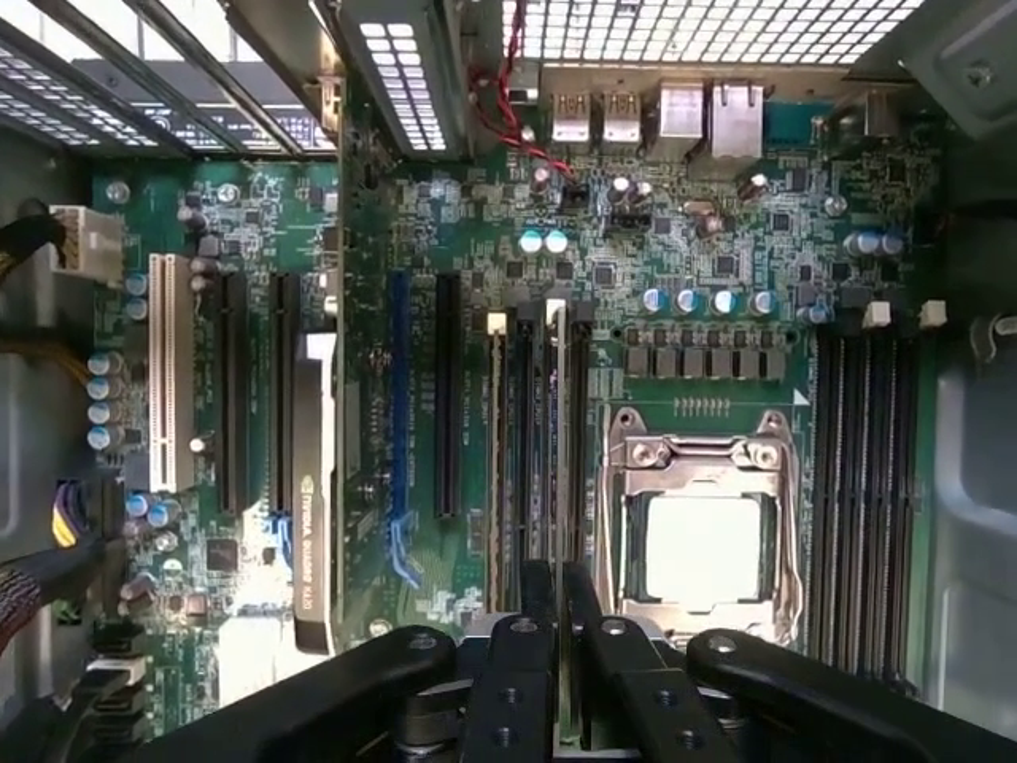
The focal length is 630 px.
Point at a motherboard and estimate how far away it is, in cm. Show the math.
Pixel: (549, 364)
Opposite edges: (95, 446), (916, 345)
Span in pixels = sqrt((916 - 95)^2 + (446 - 345)^2) = 827 px
True span: about 30.8 cm
Depth = focal length * true span / span in pixels = 630 * 30.8 / 827 = 23.5 cm
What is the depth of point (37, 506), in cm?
21.7
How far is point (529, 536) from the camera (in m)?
0.24
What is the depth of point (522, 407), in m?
0.23
